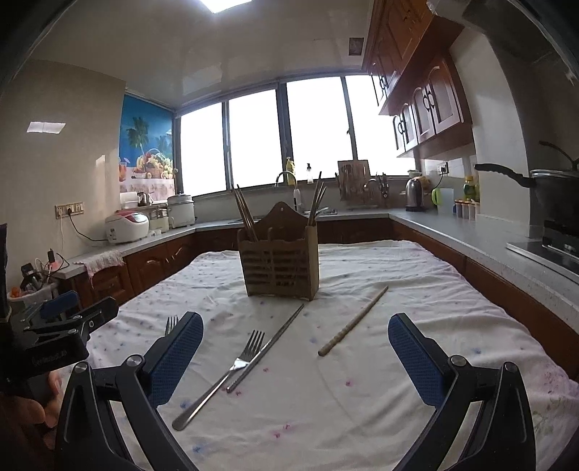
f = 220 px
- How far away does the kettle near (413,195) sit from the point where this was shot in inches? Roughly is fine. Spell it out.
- Fifty-three inches.
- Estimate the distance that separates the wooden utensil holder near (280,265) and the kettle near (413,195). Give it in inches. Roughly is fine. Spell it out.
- Fifty-one inches.
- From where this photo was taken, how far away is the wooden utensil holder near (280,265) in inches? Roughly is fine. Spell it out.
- Seventeen inches.
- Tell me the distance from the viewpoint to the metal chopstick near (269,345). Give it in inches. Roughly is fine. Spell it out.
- Eleven inches.
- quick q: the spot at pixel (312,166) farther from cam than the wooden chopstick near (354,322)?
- Yep.
